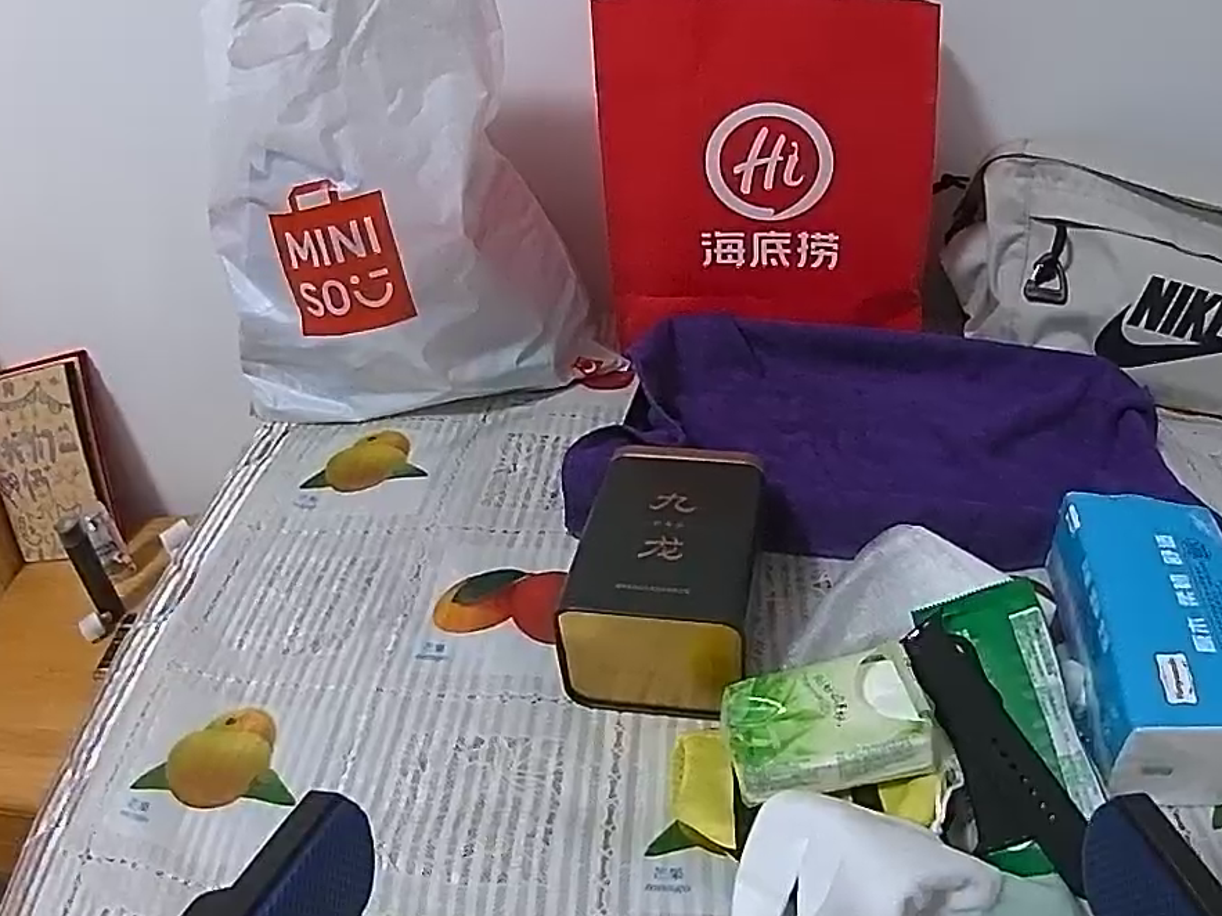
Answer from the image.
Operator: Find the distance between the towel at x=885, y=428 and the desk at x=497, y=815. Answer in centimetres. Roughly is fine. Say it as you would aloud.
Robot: Thirty-five centimetres.
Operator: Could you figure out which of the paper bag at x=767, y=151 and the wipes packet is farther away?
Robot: The paper bag.
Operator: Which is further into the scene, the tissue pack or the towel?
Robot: The towel.
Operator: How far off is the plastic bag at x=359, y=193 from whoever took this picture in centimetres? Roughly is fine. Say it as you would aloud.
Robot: Forty-three centimetres.
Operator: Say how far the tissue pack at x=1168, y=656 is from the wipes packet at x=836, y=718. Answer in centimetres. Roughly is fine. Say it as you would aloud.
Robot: Fifteen centimetres.
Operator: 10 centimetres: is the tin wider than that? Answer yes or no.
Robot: No.
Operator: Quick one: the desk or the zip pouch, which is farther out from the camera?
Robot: The zip pouch.
